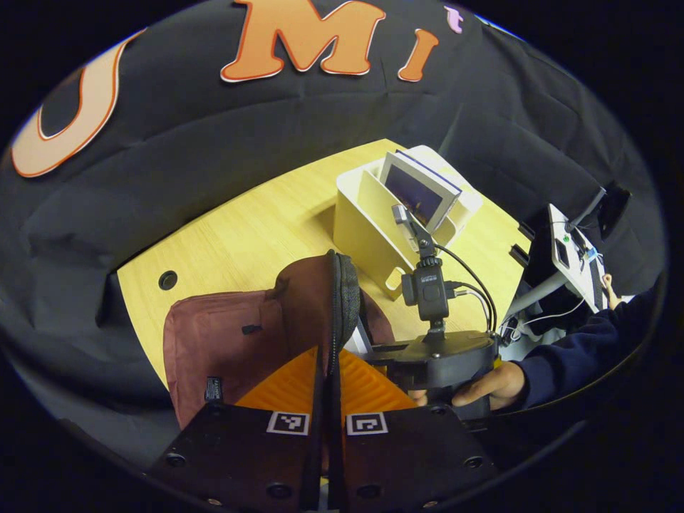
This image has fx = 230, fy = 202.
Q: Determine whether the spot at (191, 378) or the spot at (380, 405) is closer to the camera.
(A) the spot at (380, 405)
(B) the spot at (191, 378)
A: A
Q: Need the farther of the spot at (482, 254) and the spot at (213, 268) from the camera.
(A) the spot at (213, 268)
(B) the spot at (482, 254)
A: B
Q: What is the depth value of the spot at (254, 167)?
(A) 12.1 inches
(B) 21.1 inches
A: B
